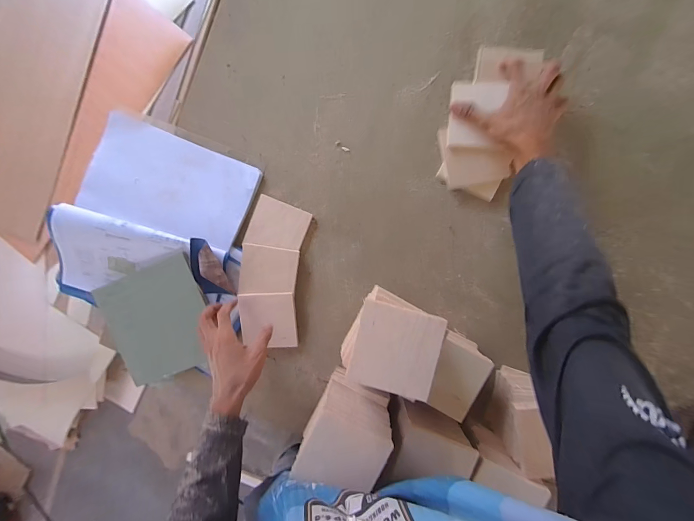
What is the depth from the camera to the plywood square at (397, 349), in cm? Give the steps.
Opposite edges: (408, 308), (385, 392)
Actual size across the view ≈ 10.4 cm
Apparent size = √((408 − 385)² + (392 − 308)²) = 87 px
Focal length ≈ 320 px
Distance from the camera = focal length × actual size / apparent size = 320 × 10.4 / 87 = 38.3 cm
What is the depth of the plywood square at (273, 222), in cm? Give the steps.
Opposite edges: (250, 218), (304, 239)
Actual size across the view ≈ 10.5 cm
Apparent size = √((304 − 250)² + (239 − 218)²) = 58 px
Distance from the camera = focal length × actual size / apparent size = 320 × 10.5 / 58 = 57.9 cm
